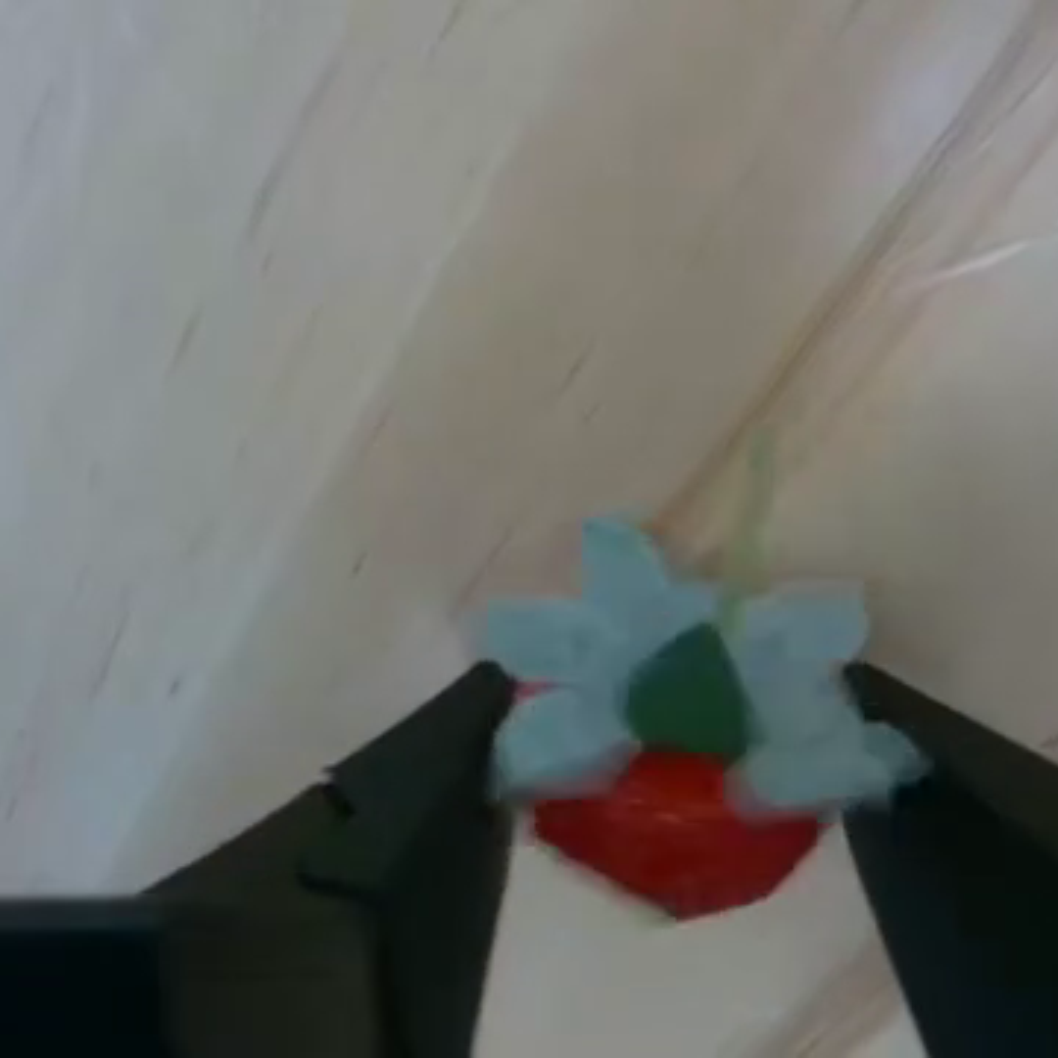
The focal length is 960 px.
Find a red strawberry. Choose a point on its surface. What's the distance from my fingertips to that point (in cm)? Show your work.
Where the fingertips would meet: at (678, 705), depth ~ 11.0 cm
Red strawberry: at (656, 833), depth ~ 8.5 cm
Forward = object depth - fingertip depth = 8.5 - 11.0 = -2.5 cm
Right of the fingertips ~ -0.4 cm
Down from the fingertips ~ 0.7 cm
Straight-line distance = sqrt(forward**2 + right**2 + down**2) = sqrt((-2.5)**2 + (-0.4)**2 + 0.7**2) = 2.6 cm
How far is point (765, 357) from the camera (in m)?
0.10
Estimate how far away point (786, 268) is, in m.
0.09
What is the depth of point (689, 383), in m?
0.10
